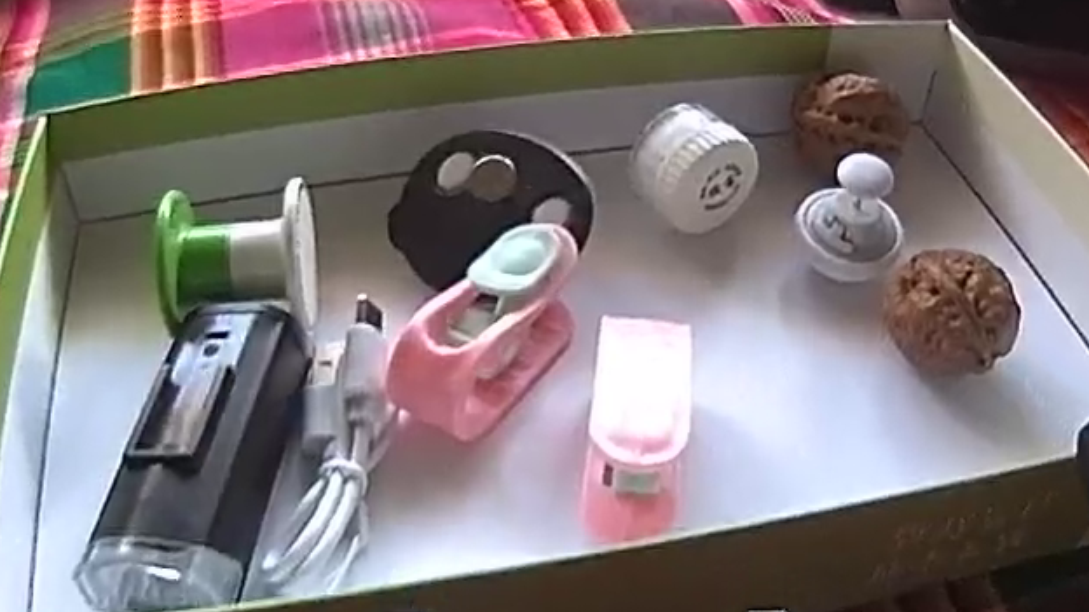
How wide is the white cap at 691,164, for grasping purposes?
1.2 inches
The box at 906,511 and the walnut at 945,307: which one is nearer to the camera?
the box
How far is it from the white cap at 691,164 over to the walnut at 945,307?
2.6 inches
